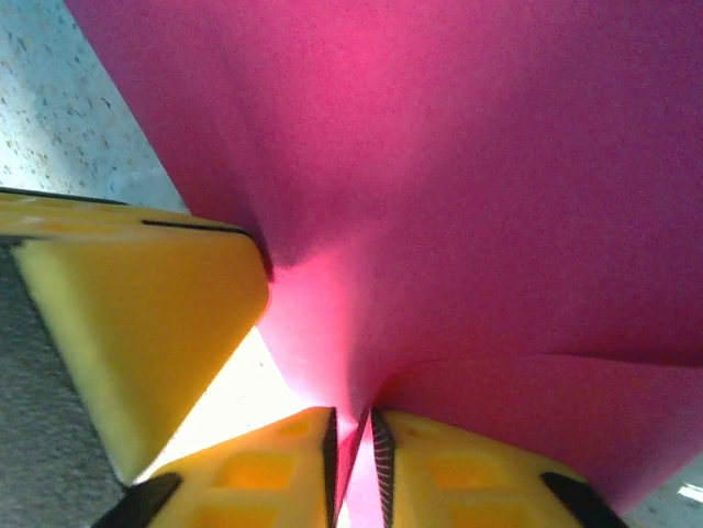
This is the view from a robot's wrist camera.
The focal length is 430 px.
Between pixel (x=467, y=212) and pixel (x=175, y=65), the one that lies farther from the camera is pixel (x=175, y=65).
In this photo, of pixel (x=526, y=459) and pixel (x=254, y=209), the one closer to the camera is pixel (x=526, y=459).
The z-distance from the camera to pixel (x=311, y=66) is 65 mm.
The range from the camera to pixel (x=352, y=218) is 73 mm.
